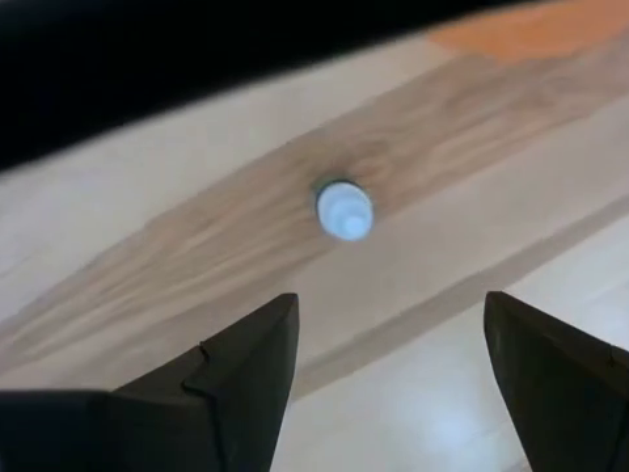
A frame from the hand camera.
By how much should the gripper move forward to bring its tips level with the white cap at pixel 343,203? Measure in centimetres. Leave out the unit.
3.8
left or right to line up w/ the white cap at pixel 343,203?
left
